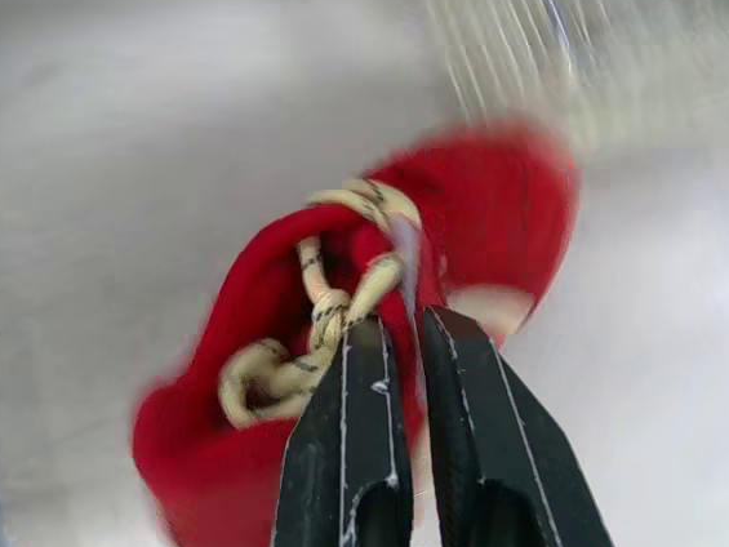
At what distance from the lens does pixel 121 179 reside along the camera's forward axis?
0.700ft

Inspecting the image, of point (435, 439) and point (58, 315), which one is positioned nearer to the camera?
point (435, 439)

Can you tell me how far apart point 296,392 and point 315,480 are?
4.9 cm

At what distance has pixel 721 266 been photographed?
26.1 cm

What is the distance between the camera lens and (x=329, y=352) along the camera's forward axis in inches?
4.20

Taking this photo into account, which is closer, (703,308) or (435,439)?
(435,439)

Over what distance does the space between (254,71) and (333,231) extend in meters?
0.146

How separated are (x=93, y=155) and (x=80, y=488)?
135 mm

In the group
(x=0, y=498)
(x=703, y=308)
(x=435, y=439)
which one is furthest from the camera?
(x=703, y=308)

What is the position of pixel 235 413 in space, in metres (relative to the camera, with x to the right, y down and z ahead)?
(-0.027, 0.029, 0.105)

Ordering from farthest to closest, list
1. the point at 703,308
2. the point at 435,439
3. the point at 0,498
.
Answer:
the point at 703,308 → the point at 0,498 → the point at 435,439

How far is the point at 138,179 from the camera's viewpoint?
0.704ft

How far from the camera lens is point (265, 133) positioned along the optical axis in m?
0.229

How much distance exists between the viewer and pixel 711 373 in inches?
9.74

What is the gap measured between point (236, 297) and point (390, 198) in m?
0.042

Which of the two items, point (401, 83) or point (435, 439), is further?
point (401, 83)

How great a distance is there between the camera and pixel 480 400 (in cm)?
6.8

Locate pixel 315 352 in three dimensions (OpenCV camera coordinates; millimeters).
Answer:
(-11, 17, 109)

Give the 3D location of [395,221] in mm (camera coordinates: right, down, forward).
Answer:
(7, -12, 113)

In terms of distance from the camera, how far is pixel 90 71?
0.218 m

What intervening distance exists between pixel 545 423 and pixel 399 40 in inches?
9.02

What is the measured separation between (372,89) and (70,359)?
0.584 feet

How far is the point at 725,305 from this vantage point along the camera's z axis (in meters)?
0.257
